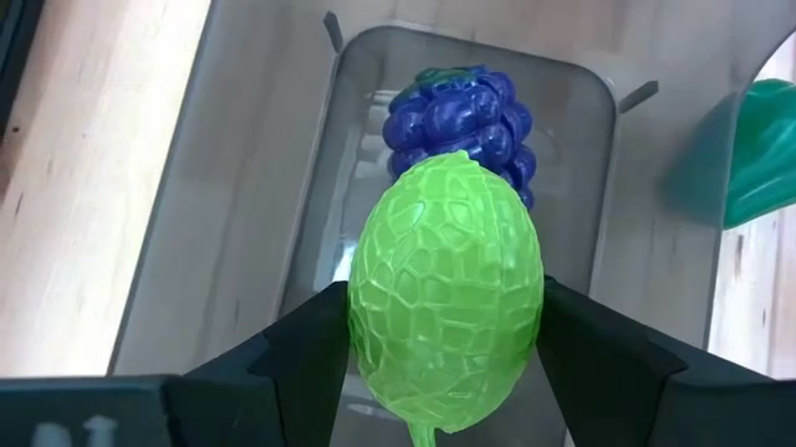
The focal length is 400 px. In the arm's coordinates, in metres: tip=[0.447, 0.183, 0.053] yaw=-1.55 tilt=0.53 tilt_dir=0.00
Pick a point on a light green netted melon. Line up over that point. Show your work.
Light green netted melon: pixel (444, 292)
Where the gripper would land: (439, 297)
Offset right in the picture ~ -0.002 m
Offset up in the picture ~ 0.001 m
Picture right, in the arm's axes = (cos(yaw), sin(yaw)) = (cos(-1.55), sin(-1.55)) = (0.021, -1.000)
Picture up, in the arm's axes = (-sin(yaw), cos(yaw)) = (1.000, 0.021)
Move = offset right * picture right + offset up * picture up = -0.002 * (0.021, -1.000) + 0.001 * (1.000, 0.021) = (0.001, 0.002) m
Goal = tip + move = (0.447, 0.183) + (0.001, 0.002) = (0.448, 0.185) m
Length of the move = sqrt(0.001**2 + 0.002**2) = 0.002 m
Already lined up (within 0.02 m)? 0.002 < 0.02, so yes
